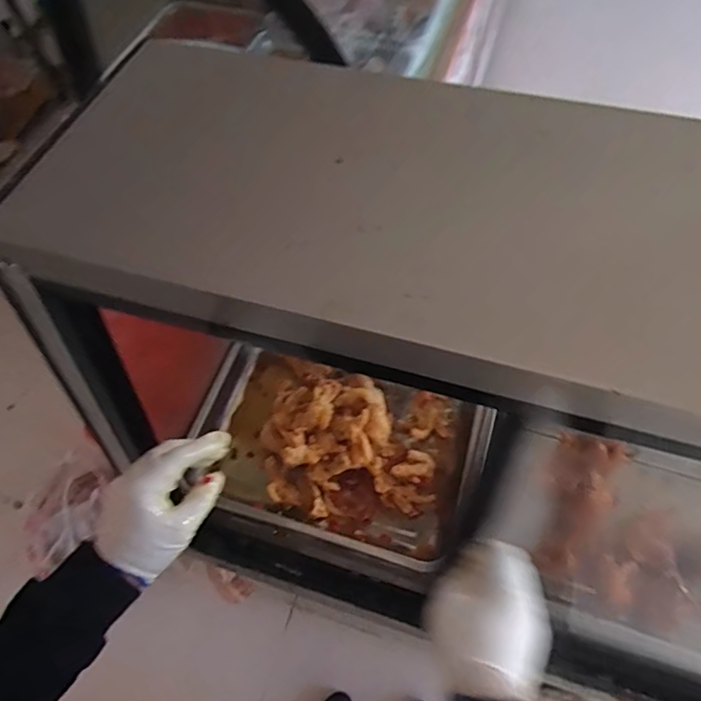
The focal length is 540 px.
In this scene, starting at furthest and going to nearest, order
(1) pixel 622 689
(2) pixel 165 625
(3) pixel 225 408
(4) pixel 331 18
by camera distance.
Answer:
(4) pixel 331 18 > (2) pixel 165 625 > (3) pixel 225 408 > (1) pixel 622 689

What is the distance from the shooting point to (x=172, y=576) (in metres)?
1.25

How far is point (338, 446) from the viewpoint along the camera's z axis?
0.75m

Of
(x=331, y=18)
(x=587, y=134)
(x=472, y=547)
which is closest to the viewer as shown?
(x=587, y=134)

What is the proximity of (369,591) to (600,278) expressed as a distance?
1.549 feet

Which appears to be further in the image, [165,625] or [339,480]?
[165,625]

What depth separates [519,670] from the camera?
436 mm

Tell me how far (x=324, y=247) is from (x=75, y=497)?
110.2cm

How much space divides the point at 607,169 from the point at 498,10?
231.2cm

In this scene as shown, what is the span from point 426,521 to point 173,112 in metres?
0.60

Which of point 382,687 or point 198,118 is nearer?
point 198,118

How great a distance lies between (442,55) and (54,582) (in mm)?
1373

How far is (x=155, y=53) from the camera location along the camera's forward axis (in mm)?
529

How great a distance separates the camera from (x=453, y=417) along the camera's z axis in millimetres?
814

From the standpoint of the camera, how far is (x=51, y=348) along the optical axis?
0.47m

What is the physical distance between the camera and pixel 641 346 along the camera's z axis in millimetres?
522

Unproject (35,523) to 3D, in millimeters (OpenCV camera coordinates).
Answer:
(-799, 439, 1367)

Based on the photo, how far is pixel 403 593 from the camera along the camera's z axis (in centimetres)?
68.3

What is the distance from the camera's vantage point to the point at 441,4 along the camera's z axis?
4.531ft

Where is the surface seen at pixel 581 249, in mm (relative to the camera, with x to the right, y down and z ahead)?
(219, -95, 509)

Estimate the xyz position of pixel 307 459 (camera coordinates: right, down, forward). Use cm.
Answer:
(-5.9, 15.0, 73.7)

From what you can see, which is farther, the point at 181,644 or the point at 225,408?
the point at 181,644

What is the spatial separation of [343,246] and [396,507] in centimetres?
37.0
